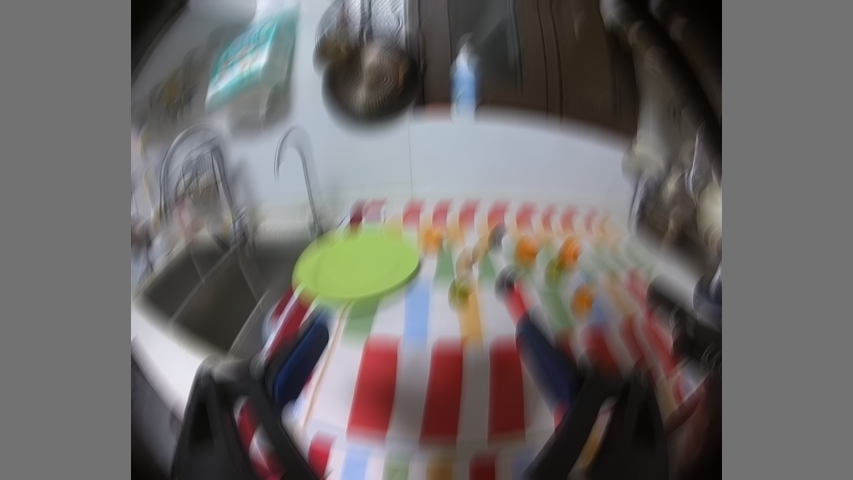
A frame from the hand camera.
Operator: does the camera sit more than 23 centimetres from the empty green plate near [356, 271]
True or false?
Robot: True.
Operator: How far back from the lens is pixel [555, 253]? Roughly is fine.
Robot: 40 centimetres, roughly.
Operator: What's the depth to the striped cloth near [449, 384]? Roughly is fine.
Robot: Maybe 20 centimetres.
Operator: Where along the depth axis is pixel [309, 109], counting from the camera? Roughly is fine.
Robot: 43 centimetres or so.
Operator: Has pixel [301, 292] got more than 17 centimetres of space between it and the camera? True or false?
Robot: True.
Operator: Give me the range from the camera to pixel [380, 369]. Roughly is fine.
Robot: The camera is 22 centimetres from pixel [380, 369].
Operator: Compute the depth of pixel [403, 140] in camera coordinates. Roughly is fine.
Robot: Depth: 48 centimetres.
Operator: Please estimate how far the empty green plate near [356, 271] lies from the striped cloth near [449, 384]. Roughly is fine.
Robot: Approximately 24 centimetres.
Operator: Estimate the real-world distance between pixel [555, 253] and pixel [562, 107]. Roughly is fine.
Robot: Close to 43 centimetres.
